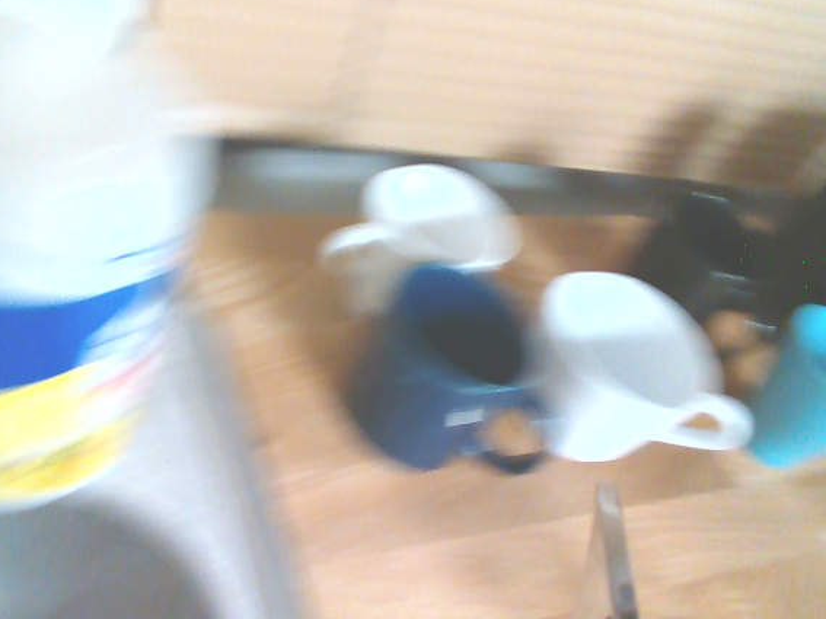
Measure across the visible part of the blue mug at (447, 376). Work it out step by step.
True span ≈ 11.0 cm
Endpoints: (444, 463), (451, 268)
Span in the image = sqrt((451 - 444)^2 + (463 - 268)^2) = 195 px
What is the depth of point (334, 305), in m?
0.550
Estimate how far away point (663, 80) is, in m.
0.775
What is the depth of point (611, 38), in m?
0.717
